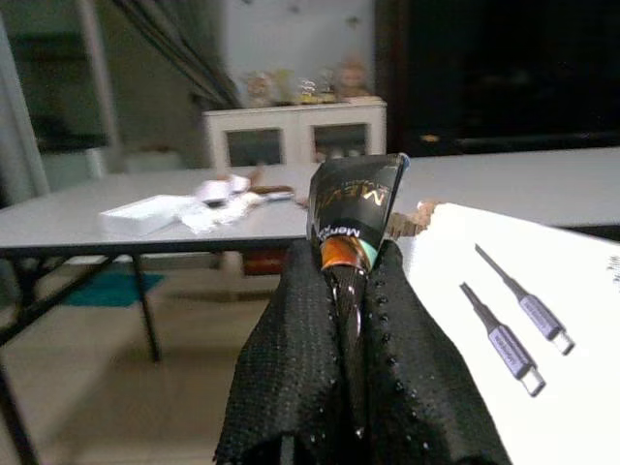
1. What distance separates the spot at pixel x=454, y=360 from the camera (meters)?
The camera is 0.063 m from the spot at pixel x=454, y=360.
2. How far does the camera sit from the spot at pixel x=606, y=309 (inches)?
Approximately 5.1 in.
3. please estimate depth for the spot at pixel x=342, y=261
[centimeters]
8.7 cm, roughly.
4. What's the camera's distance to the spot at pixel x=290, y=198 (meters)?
Approximately 0.831 m.
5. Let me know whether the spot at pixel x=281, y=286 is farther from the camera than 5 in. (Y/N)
N.
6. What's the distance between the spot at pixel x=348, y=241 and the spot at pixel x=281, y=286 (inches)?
Close to 0.9 in.
